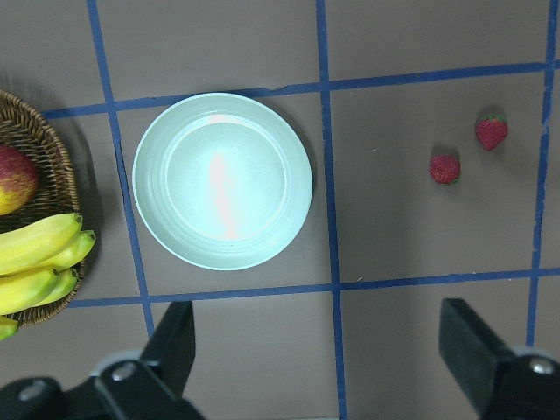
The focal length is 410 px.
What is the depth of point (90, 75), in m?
0.446
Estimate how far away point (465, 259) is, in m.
0.487
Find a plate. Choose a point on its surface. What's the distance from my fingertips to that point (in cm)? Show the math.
Where the fingertips would meet: at (316, 308), depth ~ 15.9 cm
Plate: at (222, 181), depth ~ 46.3 cm
Ahead = object depth - fingertip depth = 46.3 - 15.9 = 30.4 cm
Right of the fingertips ~ -8.4 cm
Down from the fingertips ~ -6.9 cm
Straight-line distance = sqrt(ahead**2 + right**2 + down**2) = sqrt(30.4**2 + (-8.4)**2 + (-6.9)**2) = 32.3 cm
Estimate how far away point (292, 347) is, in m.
0.523
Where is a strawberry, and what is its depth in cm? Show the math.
Position in the image: (491, 129)
Opposite edges: (483, 116), (500, 142)
Size in pixels = sqrt((500 - 483)**2 + (142 - 116)**2) = 31 px
Actual size ~ 3.2 cm
Distance = focal length * actual size / size in pixels = 410 * 3.2 / 31 = 42.3 cm
